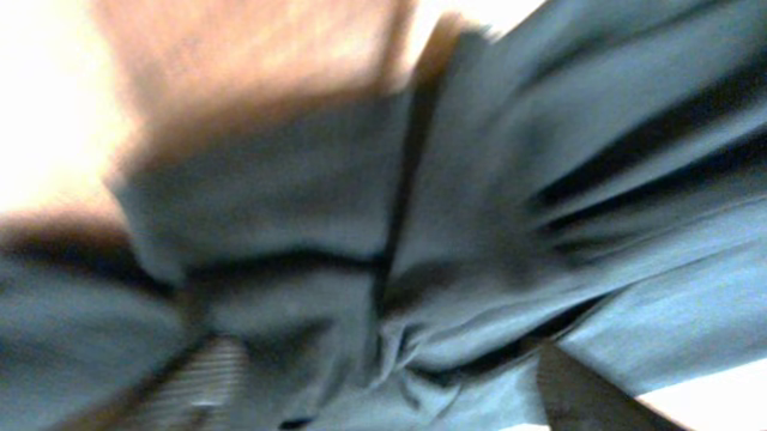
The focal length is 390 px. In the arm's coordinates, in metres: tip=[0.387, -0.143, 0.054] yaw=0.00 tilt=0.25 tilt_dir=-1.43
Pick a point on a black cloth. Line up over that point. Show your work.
Black cloth: pixel (494, 211)
Going straight down, the gripper lands at: (377, 221)
Gap right in the picture ≈ 0.039 m
Gap up in the picture ≈ 0.003 m
Picture right, in the arm's axes = (cos(yaw), sin(yaw)) = (cos(0.00), sin(0.00)) = (1.000, 0.000)
Picture up, in the arm's axes = (-sin(yaw), cos(yaw)) = (0.000, 1.000)
Move = gap right × picture right + gap up × picture up = 0.039 × (1.000, 0.000) + 0.003 × (0.000, 1.000) = (0.039, 0.003) m
Goal = tip + move = (0.387, -0.143) + (0.039, 0.003) = (0.426, -0.140) m
Distance to move = √(0.039² + 0.003²) = 0.039 m
Already lined up (within 0.02 m)? 0.039 ≥ 0.02, so no
